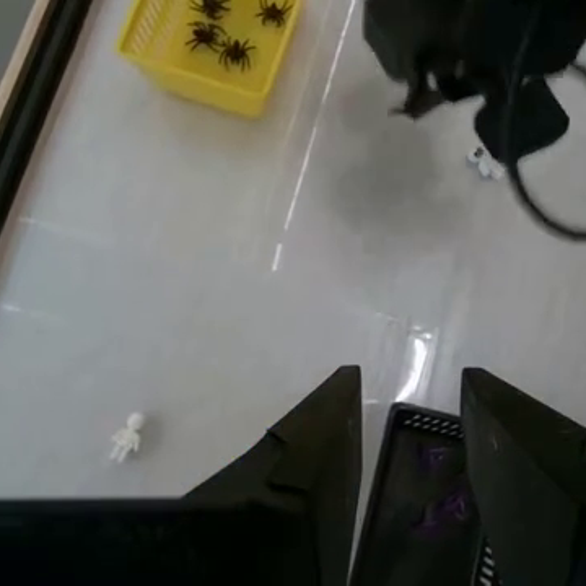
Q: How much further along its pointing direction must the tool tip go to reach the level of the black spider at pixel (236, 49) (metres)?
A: Close to 0.383m.
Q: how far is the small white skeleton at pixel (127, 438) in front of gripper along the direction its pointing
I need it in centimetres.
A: Around 21.3cm to go.
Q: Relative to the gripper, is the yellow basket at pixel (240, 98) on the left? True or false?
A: True.
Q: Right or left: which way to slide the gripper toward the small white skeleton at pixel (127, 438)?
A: I'm going with left.
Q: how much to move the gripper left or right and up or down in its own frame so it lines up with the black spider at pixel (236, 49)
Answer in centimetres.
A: Move 12.0cm to the left and 10.0cm up.
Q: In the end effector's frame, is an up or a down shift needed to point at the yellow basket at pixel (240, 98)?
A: It's up in the gripper's frame.
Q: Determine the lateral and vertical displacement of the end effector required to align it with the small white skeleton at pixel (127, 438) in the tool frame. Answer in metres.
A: It's 0.177m to the left and 0.162m down.
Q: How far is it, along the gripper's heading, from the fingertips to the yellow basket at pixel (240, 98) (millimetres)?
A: About 317mm along the axis.
